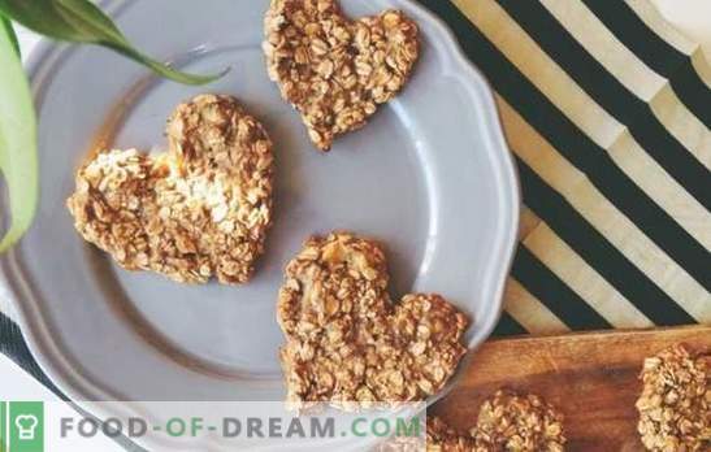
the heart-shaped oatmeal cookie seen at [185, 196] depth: 66.2 cm
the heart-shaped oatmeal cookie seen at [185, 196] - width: 8.2 cm
